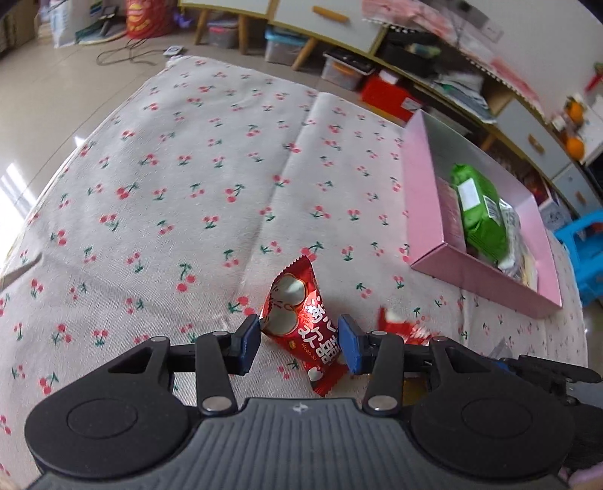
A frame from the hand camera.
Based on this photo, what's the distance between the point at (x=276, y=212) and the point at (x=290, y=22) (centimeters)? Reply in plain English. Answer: The straight-line distance between the point at (x=276, y=212) and the point at (x=290, y=22) is 94.5 centimetres.
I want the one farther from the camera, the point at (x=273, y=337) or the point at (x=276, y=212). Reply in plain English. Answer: Comparing the point at (x=273, y=337) with the point at (x=276, y=212), the object at greater depth is the point at (x=276, y=212).
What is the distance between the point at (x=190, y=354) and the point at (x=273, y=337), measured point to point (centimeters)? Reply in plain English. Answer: The actual distance between the point at (x=190, y=354) and the point at (x=273, y=337) is close to 6.2 centimetres.
